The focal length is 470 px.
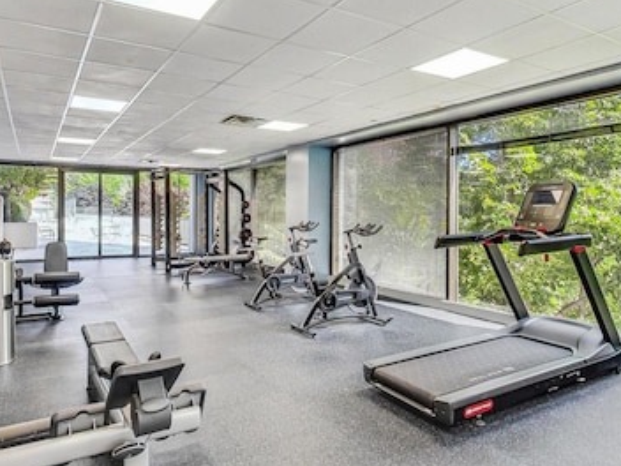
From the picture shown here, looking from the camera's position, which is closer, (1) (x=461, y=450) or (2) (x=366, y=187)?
(1) (x=461, y=450)

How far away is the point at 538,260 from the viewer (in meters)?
5.96

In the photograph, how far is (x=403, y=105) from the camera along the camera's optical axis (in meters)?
5.98

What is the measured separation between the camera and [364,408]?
3.27 metres

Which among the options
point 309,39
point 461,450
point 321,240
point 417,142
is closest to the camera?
point 461,450

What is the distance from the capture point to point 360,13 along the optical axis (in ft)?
11.1

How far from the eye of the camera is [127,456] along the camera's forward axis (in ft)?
7.10

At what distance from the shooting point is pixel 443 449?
105 inches

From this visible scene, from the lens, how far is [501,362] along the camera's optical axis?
369 centimetres

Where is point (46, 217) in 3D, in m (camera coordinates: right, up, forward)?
(-7.11, 0.36, 12.48)

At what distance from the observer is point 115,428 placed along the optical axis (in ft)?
7.11

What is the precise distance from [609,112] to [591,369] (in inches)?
109

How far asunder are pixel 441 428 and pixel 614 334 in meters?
2.13

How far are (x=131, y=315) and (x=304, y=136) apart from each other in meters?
4.14

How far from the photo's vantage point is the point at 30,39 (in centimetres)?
383

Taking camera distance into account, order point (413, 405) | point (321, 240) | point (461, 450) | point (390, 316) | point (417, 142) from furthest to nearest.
point (321, 240) → point (417, 142) → point (390, 316) → point (413, 405) → point (461, 450)

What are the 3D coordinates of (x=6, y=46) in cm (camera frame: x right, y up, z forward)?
(-254, 153, 398)

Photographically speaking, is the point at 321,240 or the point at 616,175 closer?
the point at 616,175

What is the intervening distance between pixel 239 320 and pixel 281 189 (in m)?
5.47

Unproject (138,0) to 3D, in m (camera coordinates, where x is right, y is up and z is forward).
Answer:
(-1.13, 1.50, 3.19)

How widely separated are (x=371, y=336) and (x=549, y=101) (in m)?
3.29

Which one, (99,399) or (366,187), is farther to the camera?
(366,187)

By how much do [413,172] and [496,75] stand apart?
9.21ft
